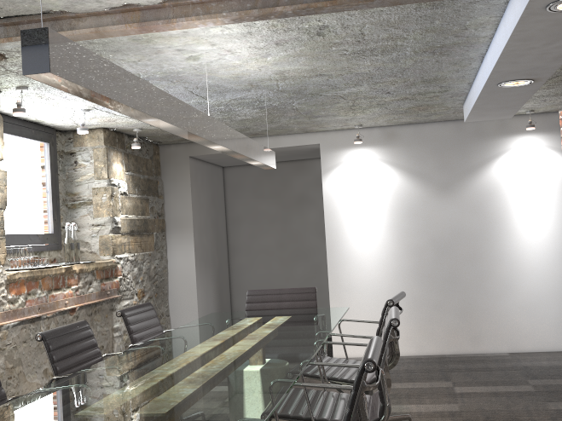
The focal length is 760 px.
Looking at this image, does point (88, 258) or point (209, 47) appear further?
point (88, 258)

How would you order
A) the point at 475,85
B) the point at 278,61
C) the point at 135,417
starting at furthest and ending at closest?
the point at 475,85 > the point at 278,61 > the point at 135,417

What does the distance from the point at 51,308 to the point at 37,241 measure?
860 mm

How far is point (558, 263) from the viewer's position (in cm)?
681

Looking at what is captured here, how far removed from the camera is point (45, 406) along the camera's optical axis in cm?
236

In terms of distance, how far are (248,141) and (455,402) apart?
2.34 metres

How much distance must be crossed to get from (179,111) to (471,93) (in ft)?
10.1

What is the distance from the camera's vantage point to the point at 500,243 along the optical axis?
6.90 meters

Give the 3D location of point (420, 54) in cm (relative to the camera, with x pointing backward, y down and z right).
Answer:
(-420, -87, 78)

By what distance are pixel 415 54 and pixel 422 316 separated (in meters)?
3.40

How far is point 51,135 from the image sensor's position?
594 cm

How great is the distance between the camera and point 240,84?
186 inches

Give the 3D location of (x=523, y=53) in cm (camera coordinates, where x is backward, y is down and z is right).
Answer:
(-371, -77, 118)

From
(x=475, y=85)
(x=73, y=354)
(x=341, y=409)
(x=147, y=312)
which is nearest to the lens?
(x=341, y=409)

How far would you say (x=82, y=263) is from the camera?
5.49 m

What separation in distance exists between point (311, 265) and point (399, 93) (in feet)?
11.5

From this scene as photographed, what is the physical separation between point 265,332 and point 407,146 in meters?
3.69

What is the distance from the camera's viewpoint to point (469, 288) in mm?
6938

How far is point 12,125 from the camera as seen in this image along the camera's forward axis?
17.5 feet

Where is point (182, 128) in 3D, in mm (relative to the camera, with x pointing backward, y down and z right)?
(-2897, -316, -380)

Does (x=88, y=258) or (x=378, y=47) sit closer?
(x=378, y=47)

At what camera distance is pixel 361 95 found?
540 cm
